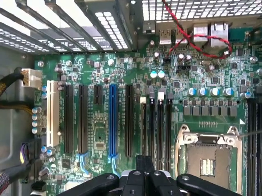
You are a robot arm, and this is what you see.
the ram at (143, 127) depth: 20.3 cm.
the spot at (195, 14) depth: 15.3 cm.
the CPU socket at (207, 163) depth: 19.3 cm.
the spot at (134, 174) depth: 10.8 cm.
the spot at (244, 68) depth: 18.8 cm.
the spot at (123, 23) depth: 13.2 cm.
